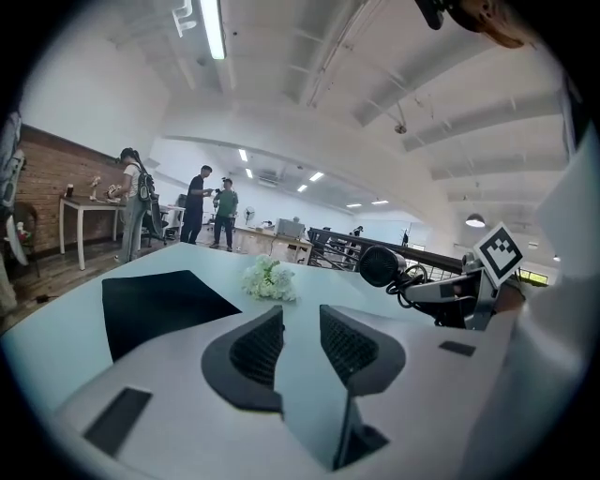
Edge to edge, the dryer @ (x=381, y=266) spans 7.2 cm.
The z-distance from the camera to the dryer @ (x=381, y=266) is 22.2 cm.
